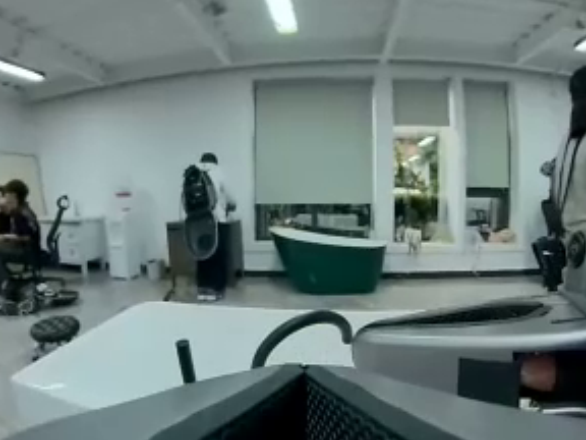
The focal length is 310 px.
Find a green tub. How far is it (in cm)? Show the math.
Pixel: (330, 255)
Endpoints: (279, 257), (382, 272)
Apparent span = √((382 − 279)² + (272 − 257)²) = 104 px
Actual span ≈ 109.4 cm
Depth = focal length × actual span / apparent span = 310 × 109.4 / 104 = 326.1 cm
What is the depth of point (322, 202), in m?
3.938
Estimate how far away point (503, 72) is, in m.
3.496
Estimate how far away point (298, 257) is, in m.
3.138
